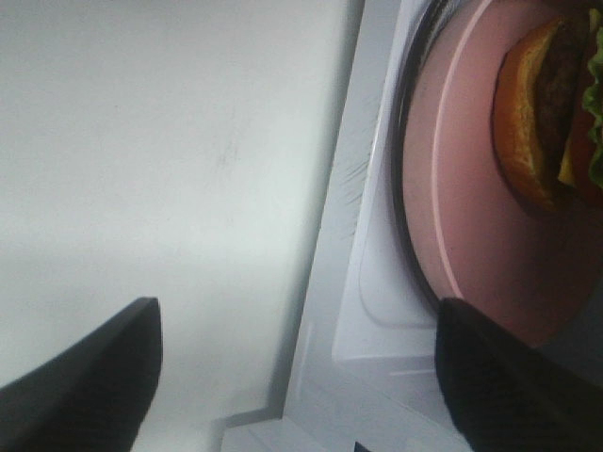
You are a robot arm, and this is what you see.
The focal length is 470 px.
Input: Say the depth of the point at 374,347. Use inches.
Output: Its depth is about 9.6 inches.
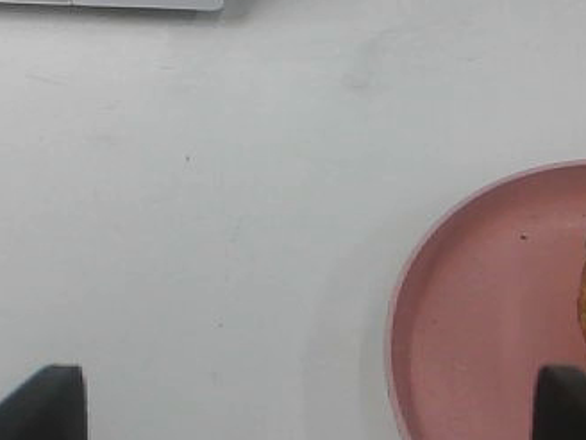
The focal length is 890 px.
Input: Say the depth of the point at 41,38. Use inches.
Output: Its depth is about 21.3 inches.
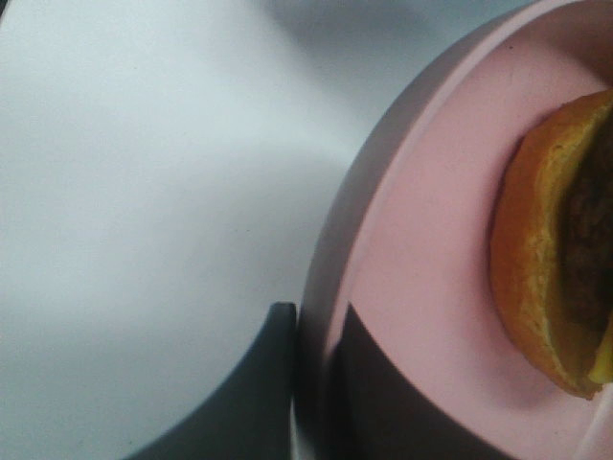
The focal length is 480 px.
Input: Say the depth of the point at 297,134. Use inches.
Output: Its depth is about 11.3 inches.
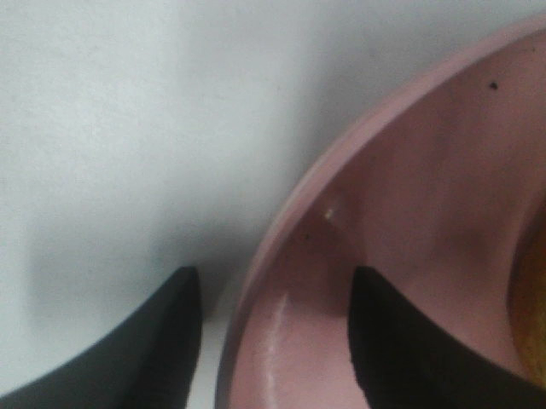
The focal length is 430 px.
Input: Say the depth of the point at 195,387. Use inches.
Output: Its depth is about 5.1 inches.
